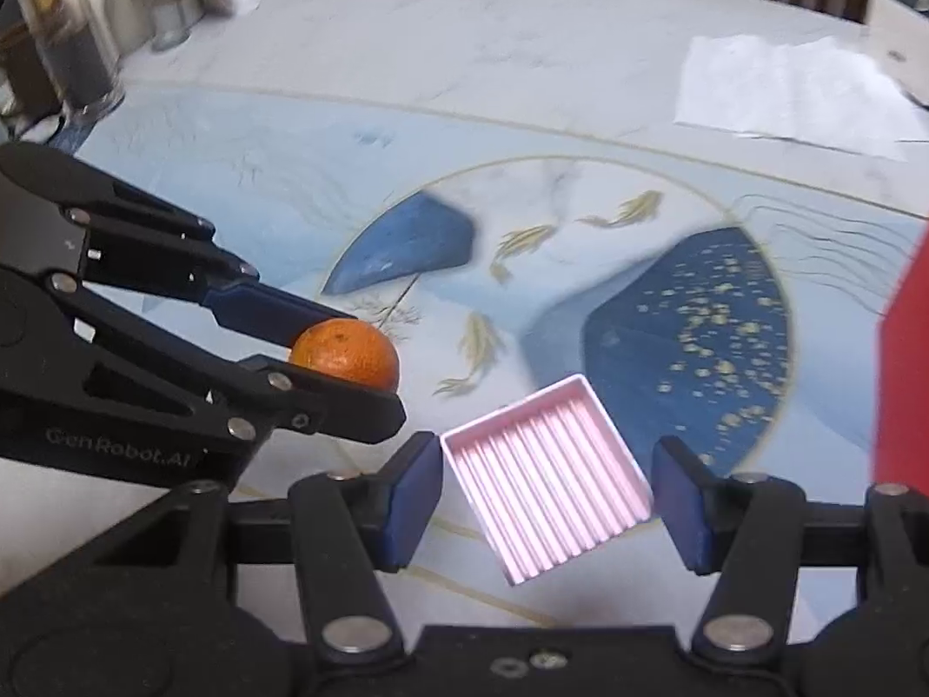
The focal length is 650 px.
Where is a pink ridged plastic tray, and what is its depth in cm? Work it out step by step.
Location: (552, 481)
Edges: (512, 404), (587, 550)
Apparent size = sqrt((587 - 512)^2 + (550 - 404)^2) = 164 px
True size: about 4.0 cm
Distance = focal length * true size / apparent size = 650 * 4.0 / 164 = 15.9 cm
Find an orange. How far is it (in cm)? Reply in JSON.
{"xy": [339, 348], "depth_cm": 18.9}
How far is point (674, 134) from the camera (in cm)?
42.7
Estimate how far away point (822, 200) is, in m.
0.38
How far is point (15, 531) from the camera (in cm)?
23.7
